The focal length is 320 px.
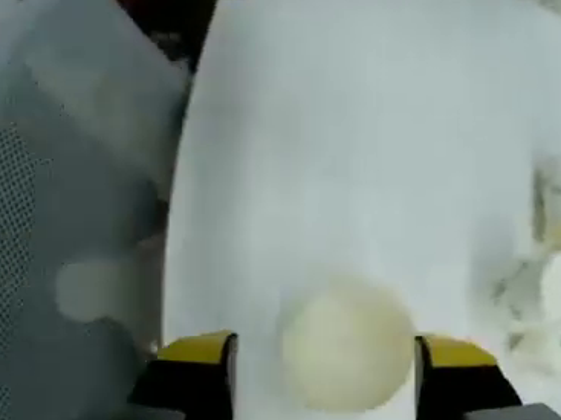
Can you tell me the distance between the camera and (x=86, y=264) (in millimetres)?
213

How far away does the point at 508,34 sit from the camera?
12.96 inches

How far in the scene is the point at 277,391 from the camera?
21.0 centimetres

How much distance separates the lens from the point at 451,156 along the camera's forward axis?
0.267 m

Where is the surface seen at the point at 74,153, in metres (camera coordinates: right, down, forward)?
(-0.149, -0.037, 0.195)

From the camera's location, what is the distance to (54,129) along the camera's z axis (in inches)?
6.90

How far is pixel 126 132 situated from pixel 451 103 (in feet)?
1.009

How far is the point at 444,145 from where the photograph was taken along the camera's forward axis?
0.270 m

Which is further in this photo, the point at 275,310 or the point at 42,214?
the point at 275,310

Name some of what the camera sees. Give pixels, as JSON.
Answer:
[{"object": "white mesh chair", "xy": [29, 281]}]

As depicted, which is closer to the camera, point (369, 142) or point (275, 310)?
point (275, 310)

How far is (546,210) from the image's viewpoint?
23.4 cm

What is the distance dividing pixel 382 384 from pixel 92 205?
22.5 cm

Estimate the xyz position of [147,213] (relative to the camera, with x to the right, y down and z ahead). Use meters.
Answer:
(-0.118, 0.004, 0.271)

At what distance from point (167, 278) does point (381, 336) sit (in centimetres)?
16.3

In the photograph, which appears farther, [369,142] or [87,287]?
[369,142]

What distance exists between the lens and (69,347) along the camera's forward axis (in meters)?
0.191

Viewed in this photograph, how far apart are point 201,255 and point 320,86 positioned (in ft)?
0.600
